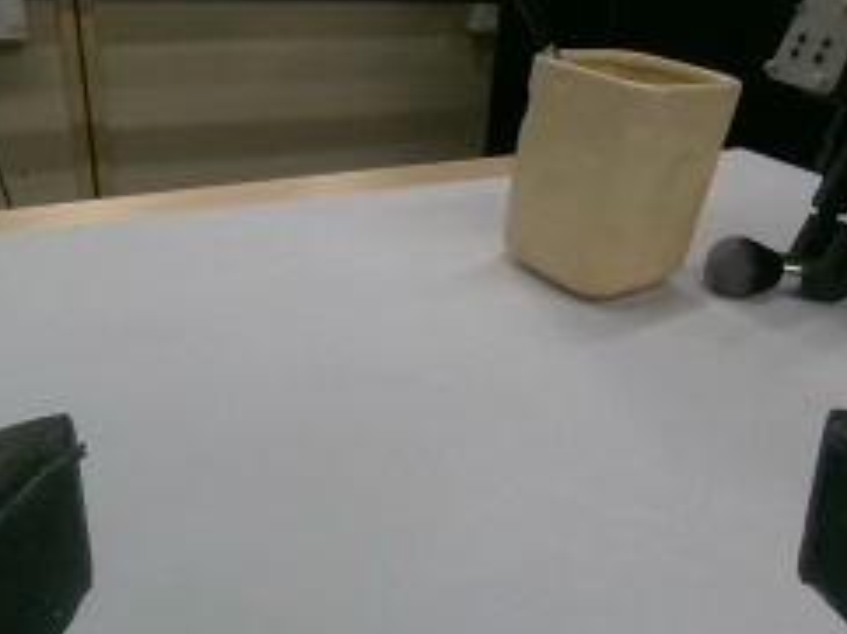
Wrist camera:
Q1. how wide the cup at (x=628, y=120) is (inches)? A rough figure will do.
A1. About 4 inches across.

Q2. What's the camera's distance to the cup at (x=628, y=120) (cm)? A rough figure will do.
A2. Its depth is about 34 centimetres.

